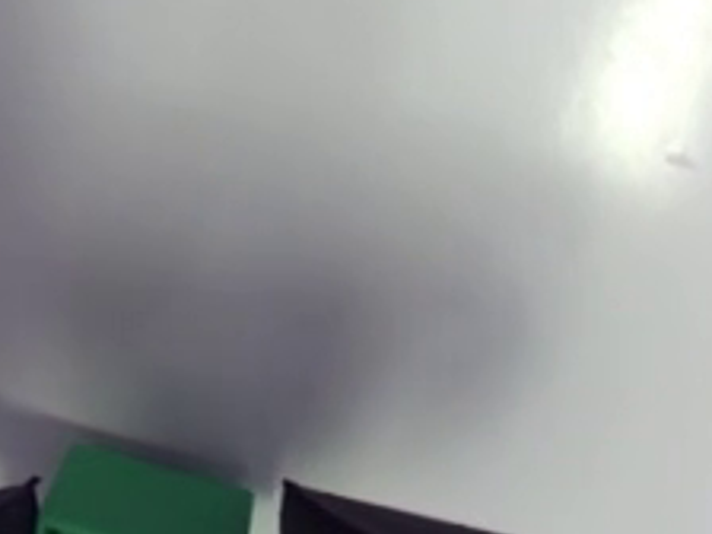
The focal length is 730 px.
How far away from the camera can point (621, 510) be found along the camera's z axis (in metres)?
0.126

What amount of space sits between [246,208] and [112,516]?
0.180ft

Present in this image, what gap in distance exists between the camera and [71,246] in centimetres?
10.0

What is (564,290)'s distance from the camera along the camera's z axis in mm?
107

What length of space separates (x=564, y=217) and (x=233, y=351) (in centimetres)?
5.3

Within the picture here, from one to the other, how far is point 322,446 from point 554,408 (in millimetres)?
39

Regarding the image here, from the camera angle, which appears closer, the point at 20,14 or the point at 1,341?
the point at 20,14

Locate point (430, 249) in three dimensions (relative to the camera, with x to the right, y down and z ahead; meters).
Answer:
(0.011, -0.003, 0.103)

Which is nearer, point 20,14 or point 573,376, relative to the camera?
point 20,14

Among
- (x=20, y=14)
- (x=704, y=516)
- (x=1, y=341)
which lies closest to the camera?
(x=20, y=14)

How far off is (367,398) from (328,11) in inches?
2.30

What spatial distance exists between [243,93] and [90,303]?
0.040m

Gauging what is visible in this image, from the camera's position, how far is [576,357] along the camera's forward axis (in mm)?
112

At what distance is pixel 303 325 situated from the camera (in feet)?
0.351

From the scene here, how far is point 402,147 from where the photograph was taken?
0.097 metres

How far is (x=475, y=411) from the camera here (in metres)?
0.115

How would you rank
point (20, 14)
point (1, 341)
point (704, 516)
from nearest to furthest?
point (20, 14) → point (1, 341) → point (704, 516)

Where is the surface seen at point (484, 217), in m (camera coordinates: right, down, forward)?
(0.018, -0.007, 0.101)

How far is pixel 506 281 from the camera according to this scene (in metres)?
0.106

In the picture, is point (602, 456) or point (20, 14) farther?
point (602, 456)

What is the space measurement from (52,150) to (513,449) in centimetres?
8.7

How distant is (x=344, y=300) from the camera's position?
106 mm

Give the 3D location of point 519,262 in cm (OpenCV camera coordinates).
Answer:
(2.4, -0.1, 10.5)
